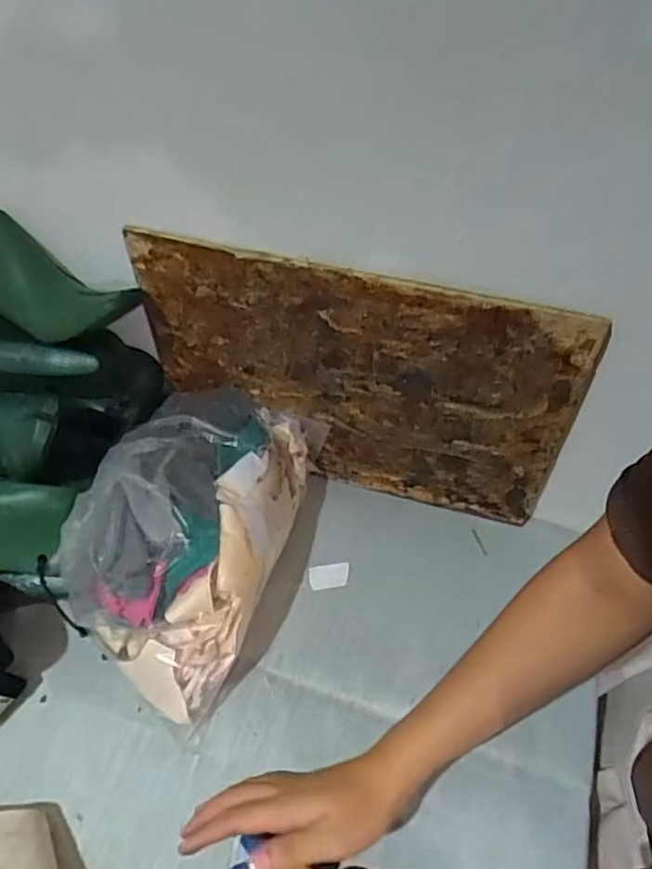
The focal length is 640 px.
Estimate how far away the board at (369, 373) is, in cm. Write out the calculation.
Edges: (124, 245), (610, 337)
Real size ≈ 44.3 cm
Size in pixels = √((610 − 124)² + (337 − 245)²) = 495 px
Distance = focal length × real size ÷ size in pixels = 640 × 44.3 ÷ 495 = 57.3 cm
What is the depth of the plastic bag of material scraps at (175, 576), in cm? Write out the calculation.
Edges: (289, 414), (161, 715)
Real size ≈ 28.3 cm
Size in pixels = √((289 − 161)² + (715 − 414)²) = 327 px
Distance = focal length × real size ÷ size in pixels = 640 × 28.3 ÷ 327 = 55.4 cm
